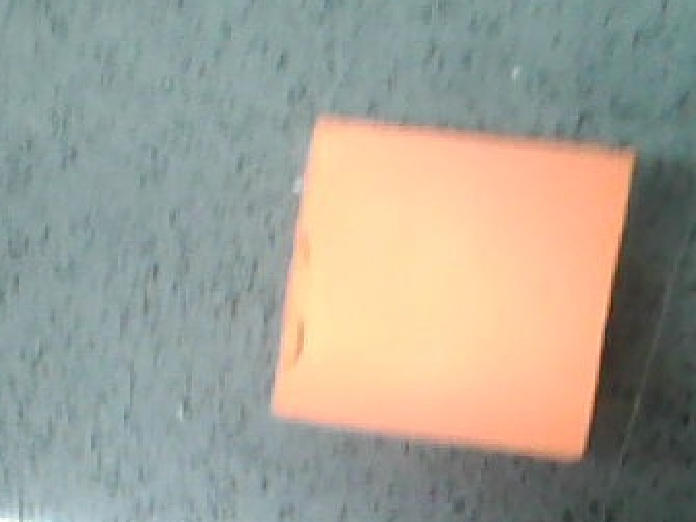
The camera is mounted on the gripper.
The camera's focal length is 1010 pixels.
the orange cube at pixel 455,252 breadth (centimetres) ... 6.1
